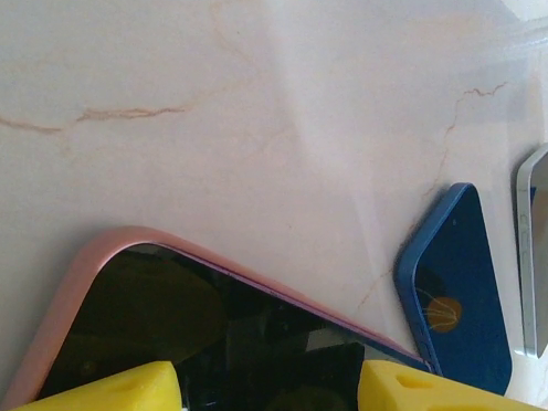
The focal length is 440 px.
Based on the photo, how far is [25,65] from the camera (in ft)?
0.272

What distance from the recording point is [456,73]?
0.218 meters

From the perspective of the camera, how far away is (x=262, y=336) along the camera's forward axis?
114 mm

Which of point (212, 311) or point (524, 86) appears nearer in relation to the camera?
point (212, 311)

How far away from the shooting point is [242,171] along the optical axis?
4.83 inches

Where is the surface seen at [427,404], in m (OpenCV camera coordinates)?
(0.025, 0.032, 0.069)

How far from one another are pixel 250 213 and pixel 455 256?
0.121 m

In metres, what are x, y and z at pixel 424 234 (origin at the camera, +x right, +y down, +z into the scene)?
(0.064, 0.013, 0.186)

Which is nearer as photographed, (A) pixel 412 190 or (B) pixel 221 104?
(B) pixel 221 104

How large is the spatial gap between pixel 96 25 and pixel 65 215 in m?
0.041

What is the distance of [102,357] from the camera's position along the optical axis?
0.086m

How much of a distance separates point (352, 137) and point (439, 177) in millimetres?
71

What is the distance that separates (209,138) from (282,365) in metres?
0.065

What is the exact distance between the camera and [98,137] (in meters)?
0.093

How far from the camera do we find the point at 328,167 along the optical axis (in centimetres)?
15.0

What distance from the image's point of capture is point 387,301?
0.180m

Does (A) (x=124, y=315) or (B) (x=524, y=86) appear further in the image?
(B) (x=524, y=86)

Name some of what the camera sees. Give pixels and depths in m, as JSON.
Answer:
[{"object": "phone", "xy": [235, 334], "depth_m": 0.108}]
